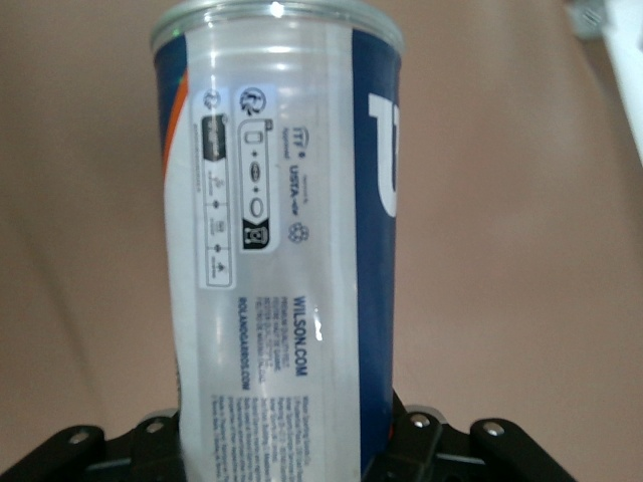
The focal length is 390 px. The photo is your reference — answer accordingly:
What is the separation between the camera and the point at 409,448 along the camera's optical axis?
0.100 meters

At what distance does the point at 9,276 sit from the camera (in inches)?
10.77

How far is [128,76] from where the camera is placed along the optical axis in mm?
281

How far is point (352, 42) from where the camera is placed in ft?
0.279

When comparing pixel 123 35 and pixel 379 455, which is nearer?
pixel 379 455

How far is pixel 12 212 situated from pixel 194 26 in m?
0.272

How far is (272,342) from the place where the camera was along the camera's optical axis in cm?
8.6

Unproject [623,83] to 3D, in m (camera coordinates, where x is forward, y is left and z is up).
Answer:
(0.329, -0.256, 0.136)

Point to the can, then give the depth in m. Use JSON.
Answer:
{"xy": [281, 251], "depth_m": 0.084}

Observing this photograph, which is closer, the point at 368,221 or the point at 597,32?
the point at 368,221

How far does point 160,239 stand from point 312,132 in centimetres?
23.6

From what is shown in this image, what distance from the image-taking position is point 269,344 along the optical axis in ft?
0.282

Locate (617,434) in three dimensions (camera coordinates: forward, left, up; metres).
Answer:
(0.339, -0.258, -0.169)

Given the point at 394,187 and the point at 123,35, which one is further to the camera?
the point at 123,35

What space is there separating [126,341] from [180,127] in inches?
9.80

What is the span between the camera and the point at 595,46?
329mm

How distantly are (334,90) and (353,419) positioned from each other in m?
0.077

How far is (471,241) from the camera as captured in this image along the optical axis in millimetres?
319
